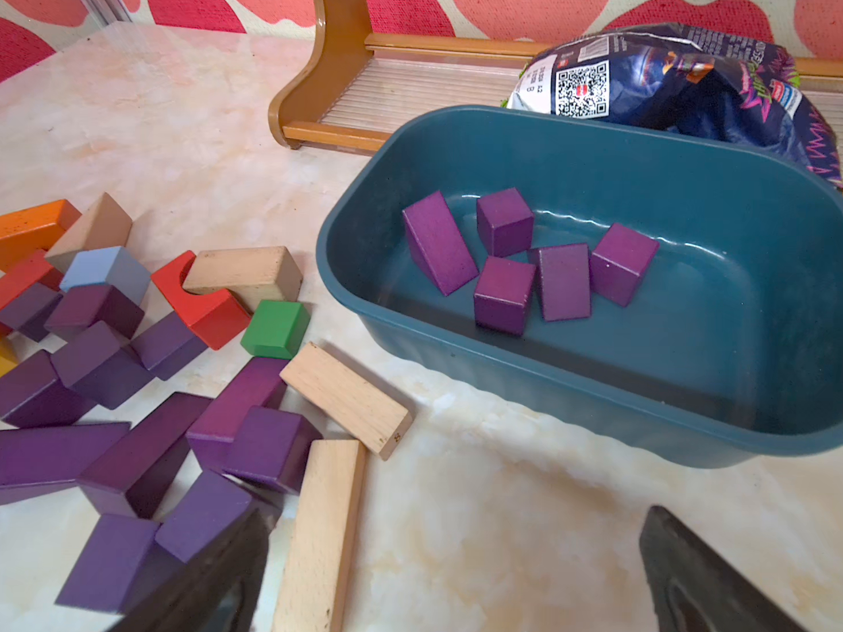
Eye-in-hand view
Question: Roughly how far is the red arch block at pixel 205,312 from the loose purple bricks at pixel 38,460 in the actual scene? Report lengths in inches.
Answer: Straight line: 4 in.

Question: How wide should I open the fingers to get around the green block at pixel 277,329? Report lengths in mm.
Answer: Something like 33 mm.

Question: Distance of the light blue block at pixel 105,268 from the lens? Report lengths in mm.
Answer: The light blue block at pixel 105,268 sits about 252 mm away.

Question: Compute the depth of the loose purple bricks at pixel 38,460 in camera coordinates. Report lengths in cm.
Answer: It's about 20 cm away.

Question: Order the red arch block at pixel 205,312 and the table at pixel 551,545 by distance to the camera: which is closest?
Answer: The table is closer.

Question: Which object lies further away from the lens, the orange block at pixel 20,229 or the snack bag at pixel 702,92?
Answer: The orange block lies farther out.

